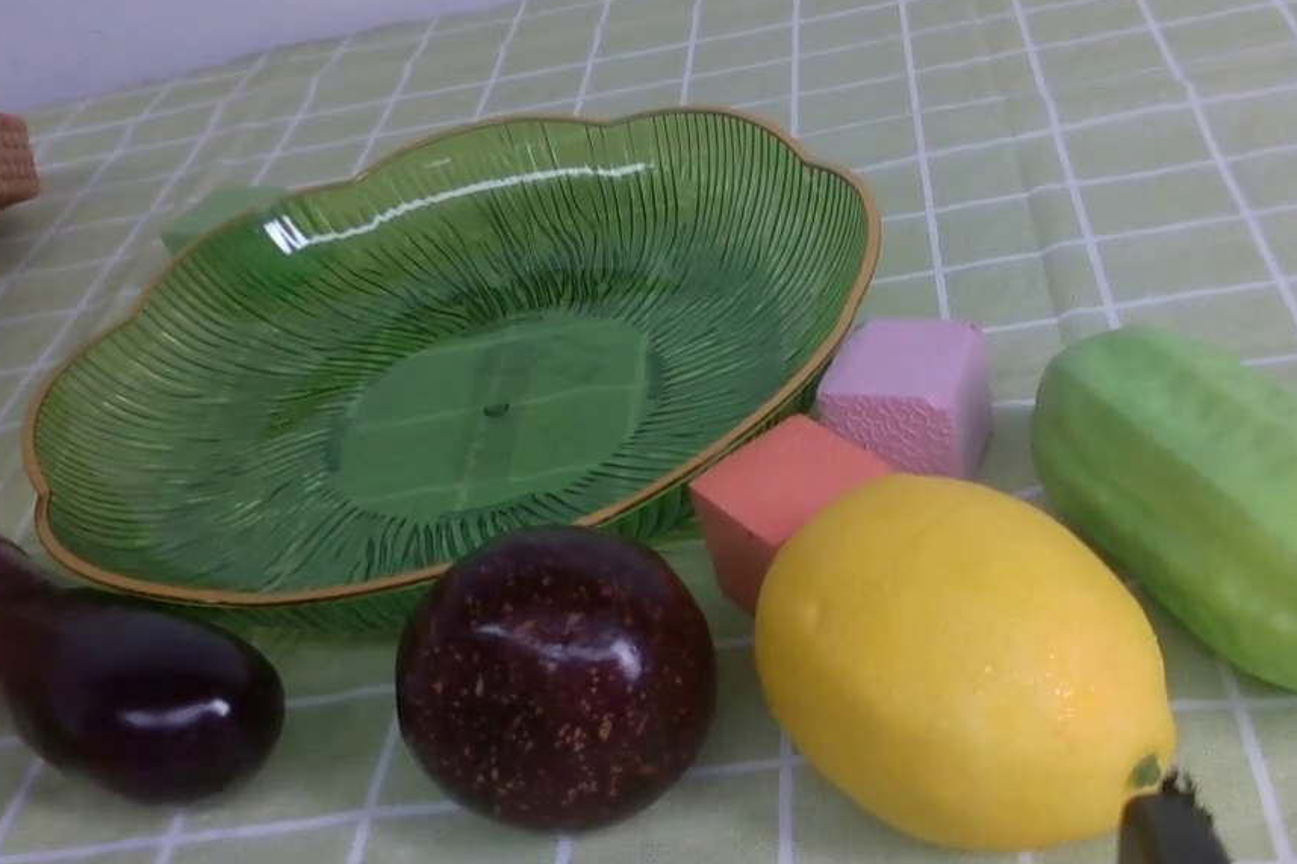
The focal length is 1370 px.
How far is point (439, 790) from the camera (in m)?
0.321
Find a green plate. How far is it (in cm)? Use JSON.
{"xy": [456, 350], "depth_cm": 47.4}
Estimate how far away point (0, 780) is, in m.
0.353
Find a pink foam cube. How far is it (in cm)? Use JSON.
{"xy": [907, 383], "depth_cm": 34.9}
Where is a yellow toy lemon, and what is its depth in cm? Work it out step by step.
Location: (960, 668)
Endpoints: (849, 796), (1080, 542)
Size in pixels = sqrt((1080 - 849)^2 + (796 - 542)^2) = 343 px
Actual size ≈ 6.8 cm
Depth = focal length * actual size / size in pixels = 1370 * 6.8 / 343 = 27.2 cm
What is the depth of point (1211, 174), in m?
0.474
